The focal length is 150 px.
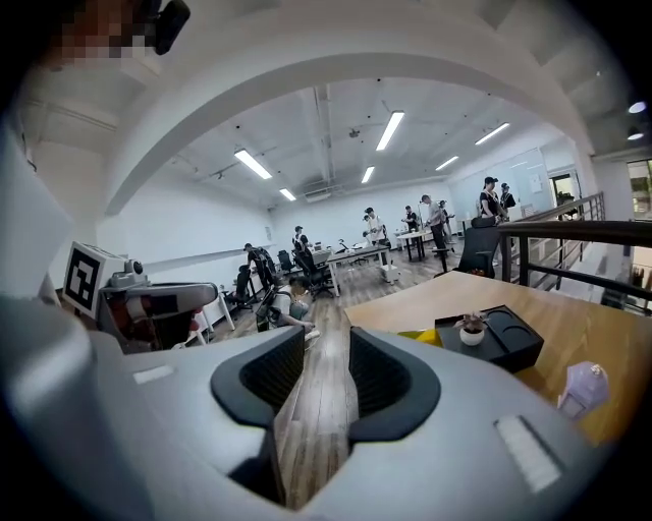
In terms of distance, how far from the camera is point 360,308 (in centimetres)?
78.9

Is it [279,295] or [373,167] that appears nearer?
[279,295]

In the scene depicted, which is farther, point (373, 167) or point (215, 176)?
point (373, 167)

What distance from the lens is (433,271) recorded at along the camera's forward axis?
2.937 meters

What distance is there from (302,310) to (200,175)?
3.708 metres

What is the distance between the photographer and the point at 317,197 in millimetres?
5691

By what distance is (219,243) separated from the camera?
3.422m

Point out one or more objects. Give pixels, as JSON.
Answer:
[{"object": "black tray", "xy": [504, 337]}]

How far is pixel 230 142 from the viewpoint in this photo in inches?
92.66

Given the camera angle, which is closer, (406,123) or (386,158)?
(406,123)

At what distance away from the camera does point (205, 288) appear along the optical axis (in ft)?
0.514

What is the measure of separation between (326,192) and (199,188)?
13.770 ft

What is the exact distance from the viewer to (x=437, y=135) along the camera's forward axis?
11.400 ft

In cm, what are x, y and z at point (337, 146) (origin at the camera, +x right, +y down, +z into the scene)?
(35.3, -303.2, 372.4)

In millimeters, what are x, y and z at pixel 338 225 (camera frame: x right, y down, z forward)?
(535, -1188, 5899)

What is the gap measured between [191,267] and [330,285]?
3069mm

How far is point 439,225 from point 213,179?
6.046 meters

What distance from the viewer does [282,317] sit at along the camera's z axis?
1.890 metres
